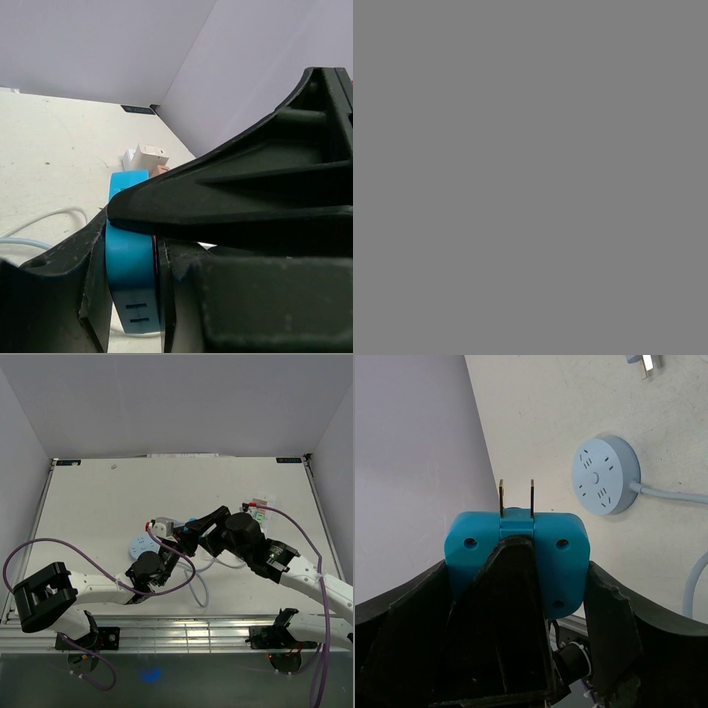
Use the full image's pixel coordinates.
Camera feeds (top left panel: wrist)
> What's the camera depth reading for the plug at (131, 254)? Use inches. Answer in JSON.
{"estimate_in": 3.7}
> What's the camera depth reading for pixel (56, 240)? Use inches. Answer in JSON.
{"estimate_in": 14.7}
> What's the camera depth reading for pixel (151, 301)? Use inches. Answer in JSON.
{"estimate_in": 4.0}
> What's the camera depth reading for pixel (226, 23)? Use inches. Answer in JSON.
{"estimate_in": 28.7}
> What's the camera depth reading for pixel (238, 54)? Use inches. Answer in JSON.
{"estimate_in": 28.1}
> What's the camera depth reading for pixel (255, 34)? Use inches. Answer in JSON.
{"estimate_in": 26.9}
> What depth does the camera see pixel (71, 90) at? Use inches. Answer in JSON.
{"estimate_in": 26.9}
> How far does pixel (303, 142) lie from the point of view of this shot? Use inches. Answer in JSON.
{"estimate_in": 4.7}
